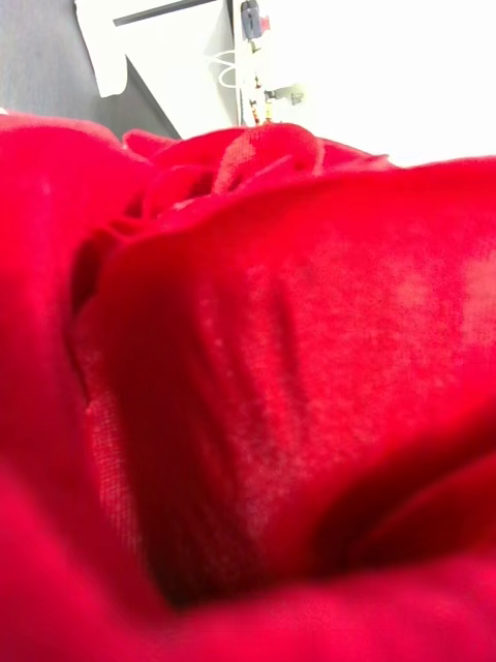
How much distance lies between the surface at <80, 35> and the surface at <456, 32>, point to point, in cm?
181.7 centimetres
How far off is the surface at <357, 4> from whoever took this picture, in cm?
185.6 centimetres
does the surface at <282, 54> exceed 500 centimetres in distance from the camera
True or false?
false
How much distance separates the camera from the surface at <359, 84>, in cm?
232.4 centimetres
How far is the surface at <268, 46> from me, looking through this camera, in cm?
205.0 centimetres
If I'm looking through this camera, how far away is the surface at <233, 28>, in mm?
1929 millimetres
